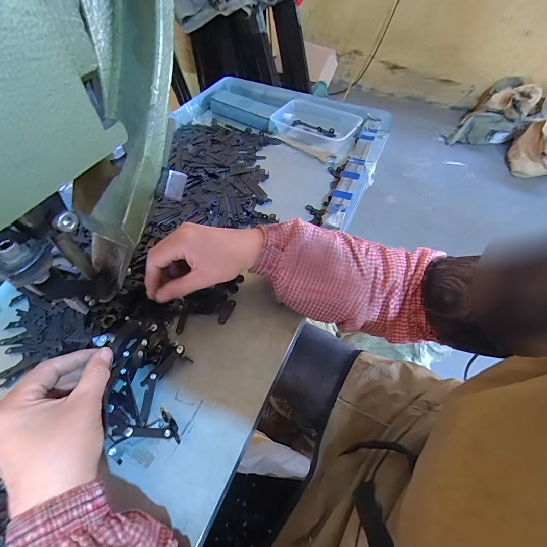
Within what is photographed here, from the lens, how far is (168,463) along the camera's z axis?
0.905ft

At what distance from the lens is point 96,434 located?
0.749 ft

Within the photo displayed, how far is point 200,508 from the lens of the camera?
25.5 cm

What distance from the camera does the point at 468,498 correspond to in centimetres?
20.9

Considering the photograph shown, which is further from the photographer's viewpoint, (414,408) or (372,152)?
(372,152)

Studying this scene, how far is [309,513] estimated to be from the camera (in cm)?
45.1

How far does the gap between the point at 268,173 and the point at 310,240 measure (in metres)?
0.248

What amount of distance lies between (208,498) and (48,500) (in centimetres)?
12.3

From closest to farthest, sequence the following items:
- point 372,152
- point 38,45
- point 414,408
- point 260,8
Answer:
point 38,45 < point 414,408 < point 372,152 < point 260,8

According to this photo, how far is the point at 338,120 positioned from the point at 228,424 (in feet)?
1.985

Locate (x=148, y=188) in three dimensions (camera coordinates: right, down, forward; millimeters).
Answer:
(-88, -60, 209)

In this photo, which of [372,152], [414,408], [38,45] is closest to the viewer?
[38,45]

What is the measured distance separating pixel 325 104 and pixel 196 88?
123.4cm

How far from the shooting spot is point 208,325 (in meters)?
0.363

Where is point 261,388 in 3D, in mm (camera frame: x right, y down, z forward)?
(-13, 123, 318)

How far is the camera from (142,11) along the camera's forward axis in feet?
0.553

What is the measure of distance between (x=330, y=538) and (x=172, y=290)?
37.7 centimetres

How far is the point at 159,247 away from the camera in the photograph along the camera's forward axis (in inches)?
12.46

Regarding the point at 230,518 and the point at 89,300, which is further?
the point at 230,518

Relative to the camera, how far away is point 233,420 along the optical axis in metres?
0.300

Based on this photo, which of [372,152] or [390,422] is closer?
[390,422]

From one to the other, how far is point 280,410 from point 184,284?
742 millimetres

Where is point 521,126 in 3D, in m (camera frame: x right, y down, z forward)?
(1.677, -0.993, 2.009)
